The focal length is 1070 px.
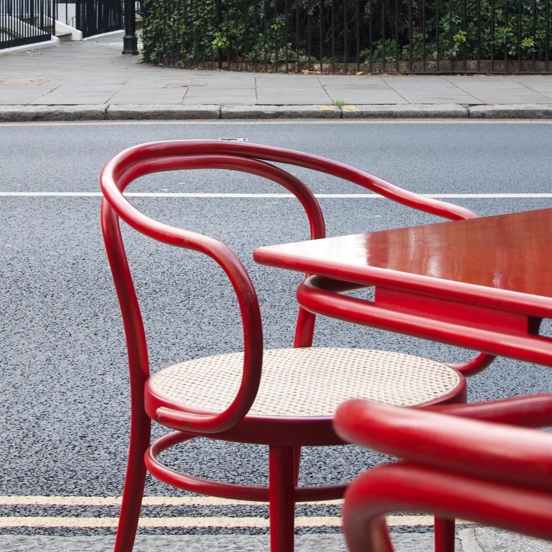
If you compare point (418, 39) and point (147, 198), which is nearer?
point (147, 198)

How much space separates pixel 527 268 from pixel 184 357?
252cm

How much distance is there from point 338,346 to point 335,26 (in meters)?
12.3

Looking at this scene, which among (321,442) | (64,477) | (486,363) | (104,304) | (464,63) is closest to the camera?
(321,442)

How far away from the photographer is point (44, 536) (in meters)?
2.65

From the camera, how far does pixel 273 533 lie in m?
1.83

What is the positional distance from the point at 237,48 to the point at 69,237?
10418 mm

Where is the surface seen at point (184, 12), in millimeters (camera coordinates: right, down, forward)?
(-1391, -3989, 16290)

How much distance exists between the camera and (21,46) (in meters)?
20.2

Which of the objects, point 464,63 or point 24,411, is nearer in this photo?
point 24,411

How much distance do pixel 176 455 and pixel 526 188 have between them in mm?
4867

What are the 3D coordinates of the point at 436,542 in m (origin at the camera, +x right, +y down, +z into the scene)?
(0.31, 0.52, 2.05)

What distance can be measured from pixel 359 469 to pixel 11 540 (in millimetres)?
990

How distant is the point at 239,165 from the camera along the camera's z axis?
237cm

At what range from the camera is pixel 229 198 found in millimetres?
7111

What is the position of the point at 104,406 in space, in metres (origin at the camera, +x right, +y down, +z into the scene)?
(-0.57, 0.44, 3.55)

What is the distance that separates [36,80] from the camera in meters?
14.3

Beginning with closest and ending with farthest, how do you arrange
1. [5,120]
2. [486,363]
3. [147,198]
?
[486,363], [147,198], [5,120]

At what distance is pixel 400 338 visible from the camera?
4356mm

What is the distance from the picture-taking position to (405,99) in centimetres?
1223

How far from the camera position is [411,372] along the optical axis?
84.3 inches

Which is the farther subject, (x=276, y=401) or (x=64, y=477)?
(x=64, y=477)

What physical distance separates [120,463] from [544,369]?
65.8 inches
